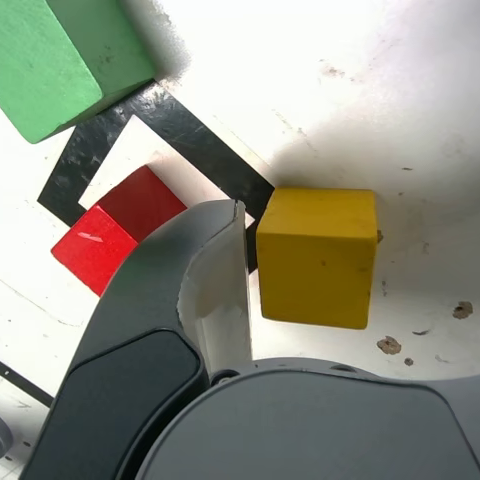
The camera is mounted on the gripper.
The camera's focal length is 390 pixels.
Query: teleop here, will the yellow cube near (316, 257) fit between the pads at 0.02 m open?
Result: No
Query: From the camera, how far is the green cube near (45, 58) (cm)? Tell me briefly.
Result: The green cube near (45, 58) lies at roughly 12.0 cm from the camera.
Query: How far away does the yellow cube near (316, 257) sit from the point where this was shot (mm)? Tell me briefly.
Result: Along the camera's viewing axis, the yellow cube near (316, 257) is 133 mm out.
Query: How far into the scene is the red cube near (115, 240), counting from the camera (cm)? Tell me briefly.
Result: The estimated depth of the red cube near (115, 240) from the camera is 15.2 cm.
